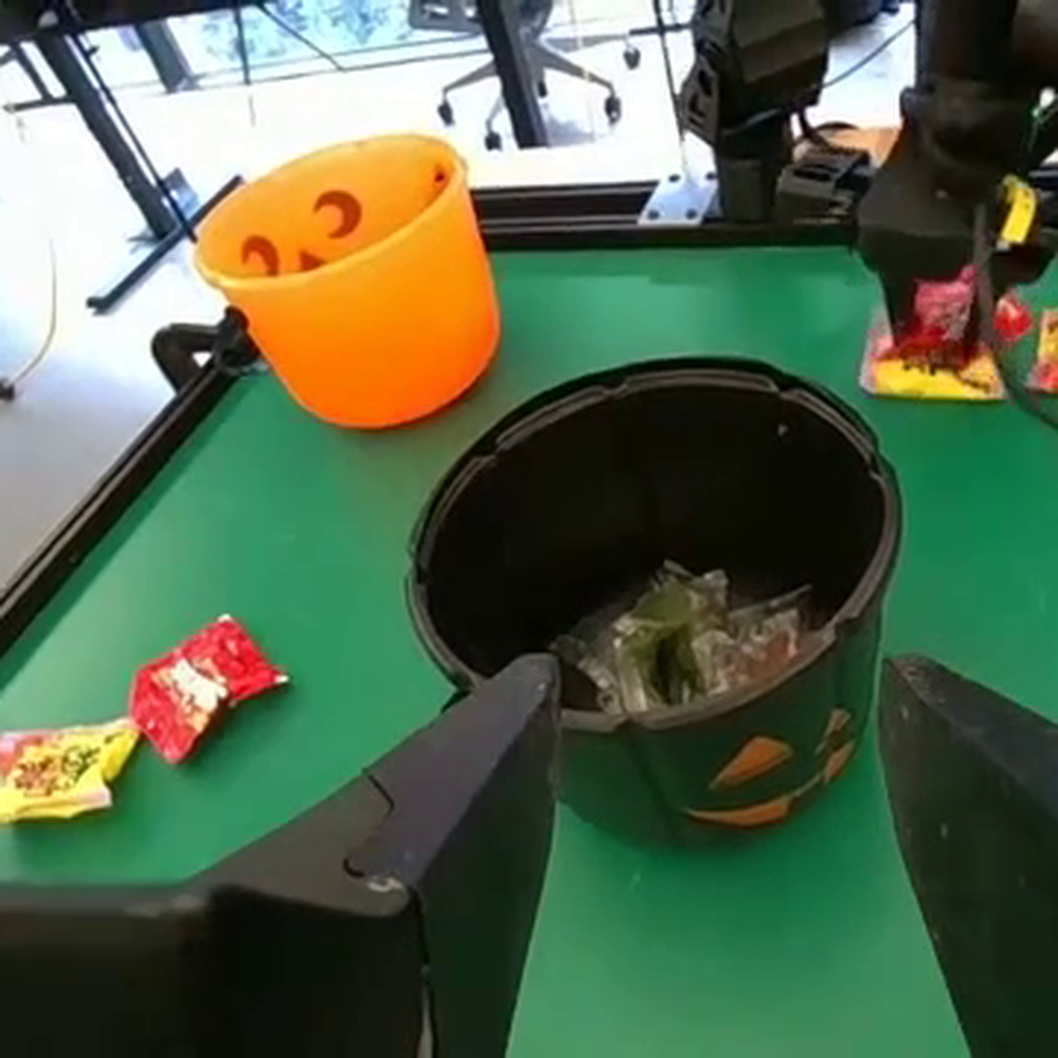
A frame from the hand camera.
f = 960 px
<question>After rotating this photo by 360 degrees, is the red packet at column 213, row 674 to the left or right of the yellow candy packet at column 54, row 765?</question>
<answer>right</answer>
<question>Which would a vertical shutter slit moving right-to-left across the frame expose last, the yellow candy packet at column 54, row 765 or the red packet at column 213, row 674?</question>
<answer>the yellow candy packet</answer>
